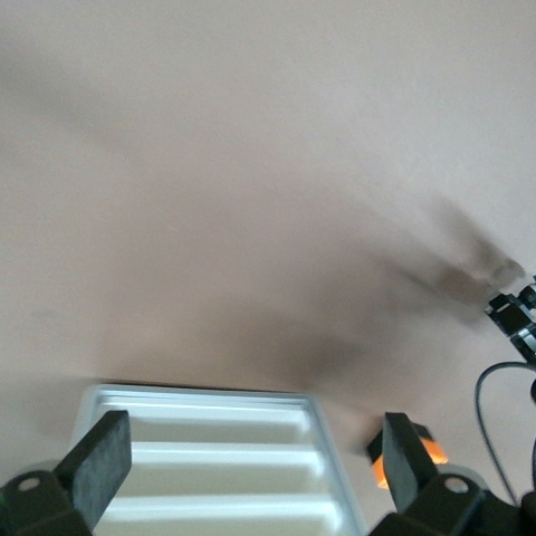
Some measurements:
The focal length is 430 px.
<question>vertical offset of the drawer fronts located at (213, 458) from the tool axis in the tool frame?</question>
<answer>175 mm down</answer>
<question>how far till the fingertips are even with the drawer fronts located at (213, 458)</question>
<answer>308 mm</answer>
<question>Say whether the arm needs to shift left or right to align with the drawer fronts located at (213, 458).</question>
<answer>Left</answer>
